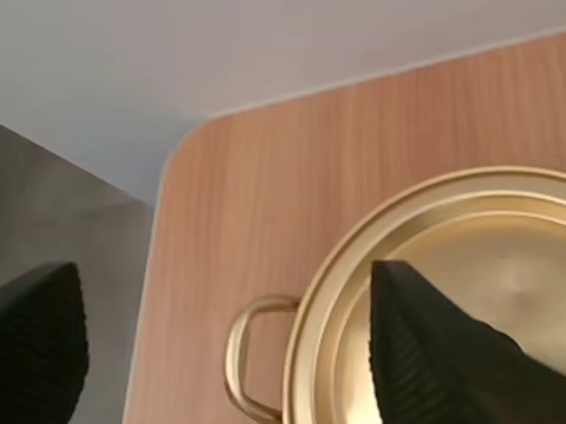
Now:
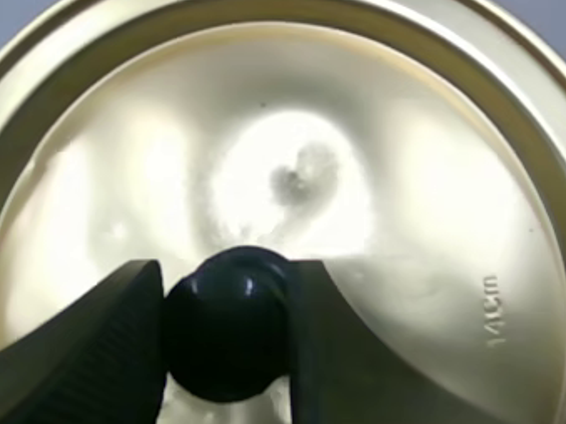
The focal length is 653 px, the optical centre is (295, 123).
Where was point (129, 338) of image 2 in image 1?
on the gripper
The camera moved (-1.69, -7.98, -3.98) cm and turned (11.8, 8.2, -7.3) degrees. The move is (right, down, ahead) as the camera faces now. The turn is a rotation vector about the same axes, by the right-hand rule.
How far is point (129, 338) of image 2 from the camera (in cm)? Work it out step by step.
Same point in image 1: it moves with the camera, so can't triangulate
Estimated depth ≈ 10.3 cm
